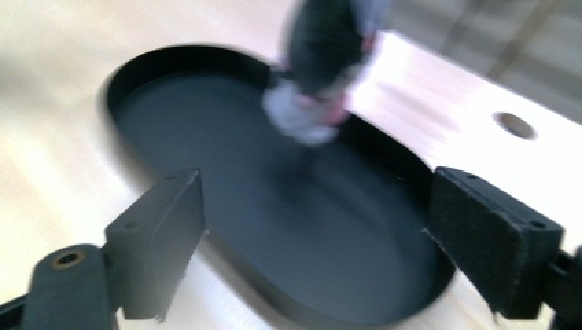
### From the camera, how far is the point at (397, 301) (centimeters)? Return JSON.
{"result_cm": 18.4}

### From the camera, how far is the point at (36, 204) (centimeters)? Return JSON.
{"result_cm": 18.9}

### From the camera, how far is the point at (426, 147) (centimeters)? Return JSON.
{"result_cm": 29.8}

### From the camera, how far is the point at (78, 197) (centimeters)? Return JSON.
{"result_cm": 19.7}

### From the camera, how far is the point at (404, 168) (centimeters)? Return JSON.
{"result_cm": 24.4}

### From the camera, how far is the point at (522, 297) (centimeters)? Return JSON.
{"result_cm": 6.5}

